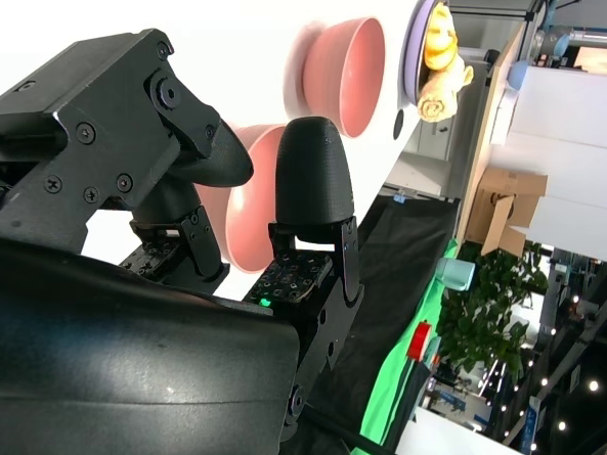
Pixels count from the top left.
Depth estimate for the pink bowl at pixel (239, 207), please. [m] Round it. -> 0.36
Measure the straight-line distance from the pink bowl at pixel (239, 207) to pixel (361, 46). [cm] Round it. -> 24
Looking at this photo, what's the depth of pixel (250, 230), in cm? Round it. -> 36
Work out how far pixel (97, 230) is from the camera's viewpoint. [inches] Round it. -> 10
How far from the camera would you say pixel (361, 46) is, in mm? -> 448
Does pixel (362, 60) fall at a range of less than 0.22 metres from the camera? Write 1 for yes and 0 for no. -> 0
